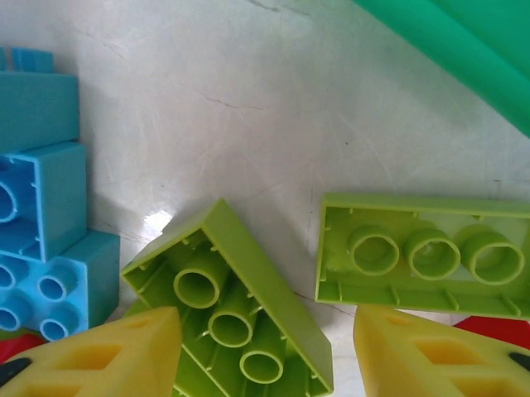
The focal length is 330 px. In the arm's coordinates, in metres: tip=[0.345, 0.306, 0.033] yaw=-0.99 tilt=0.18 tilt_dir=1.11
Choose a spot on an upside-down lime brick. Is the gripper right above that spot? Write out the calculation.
Upside-down lime brick: pixel (231, 307)
Going straight down, the gripper lands at: (266, 322)
Gap right in the picture ≈ -0.009 m
Gap up in the picture ≈ 0.006 m
Picture right, in the arm's axes = (cos(yaw), sin(yaw)) = (cos(-0.99), sin(-0.99)) = (0.549, -0.836)
Picture up, in the arm's axes = (-sin(yaw), cos(yaw)) = (0.836, 0.549)
Move = gap right * picture right + gap up * picture up = -0.009 * (0.549, -0.836) + 0.006 * (0.836, 0.549) = (0.000, 0.011) m
Target = tip + move = (0.345, 0.306) + (0.000, 0.011) = (0.345, 0.317) m
Length of the move = sqrt(0.000^2 + 0.011^2) = 0.011 m
Lined up (within 0.02 m)? 0.011 < 0.02, so yes
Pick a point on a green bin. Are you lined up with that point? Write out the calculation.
Green bin: pixel (471, 50)
Going straight down, the gripper lands at: (266, 322)
Gap right in the picture ≈ 0.038 m
Gap up in the picture ≈ 0.069 m
Picture right, in the arm's axes = (cos(yaw), sin(yaw)) = (cos(-0.99), sin(-0.99)) = (0.549, -0.836)
Picture up, in the arm's axes = (-sin(yaw), cos(yaw)) = (0.836, 0.549)
Move = gap right * picture right + gap up * picture up = 0.038 * (0.549, -0.836) + 0.069 * (0.836, 0.549) = (0.079, 0.006) m
Target = tip + move = (0.345, 0.306) + (0.079, 0.006) = (0.424, 0.312) m
Length of the move = sqrt(0.079^2 + 0.006^2) = 0.079 m
Lined up (within 0.02 m)? 0.079 >= 0.02, so no
